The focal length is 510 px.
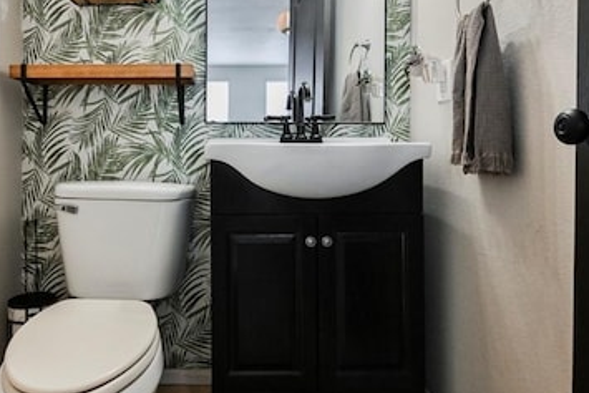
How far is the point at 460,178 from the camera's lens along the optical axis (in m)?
1.62

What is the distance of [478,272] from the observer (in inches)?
60.1

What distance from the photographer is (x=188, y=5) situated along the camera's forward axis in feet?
6.06

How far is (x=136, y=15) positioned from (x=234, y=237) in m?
0.96

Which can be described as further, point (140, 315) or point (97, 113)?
point (97, 113)

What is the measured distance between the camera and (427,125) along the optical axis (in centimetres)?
185

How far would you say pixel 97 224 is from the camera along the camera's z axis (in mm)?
1573

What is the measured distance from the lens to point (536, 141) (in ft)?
4.12

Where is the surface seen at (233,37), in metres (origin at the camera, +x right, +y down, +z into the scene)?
(-0.24, -0.61, 1.88)

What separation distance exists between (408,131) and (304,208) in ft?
2.18

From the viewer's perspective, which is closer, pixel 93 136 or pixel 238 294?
pixel 238 294

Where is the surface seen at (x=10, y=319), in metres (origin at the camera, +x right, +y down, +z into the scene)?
(-0.97, 0.42, 1.64)

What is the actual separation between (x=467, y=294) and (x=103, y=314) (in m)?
1.04

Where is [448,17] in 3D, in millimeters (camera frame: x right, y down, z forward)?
(480, -575, 1669)

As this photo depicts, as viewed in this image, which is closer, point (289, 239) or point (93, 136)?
point (289, 239)

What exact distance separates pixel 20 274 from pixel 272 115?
44.6 inches

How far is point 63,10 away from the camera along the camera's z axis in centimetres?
178

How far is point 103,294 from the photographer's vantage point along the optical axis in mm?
1614

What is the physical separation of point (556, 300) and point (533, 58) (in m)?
0.54

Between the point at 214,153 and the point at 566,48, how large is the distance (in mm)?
885

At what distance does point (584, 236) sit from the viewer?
789 mm
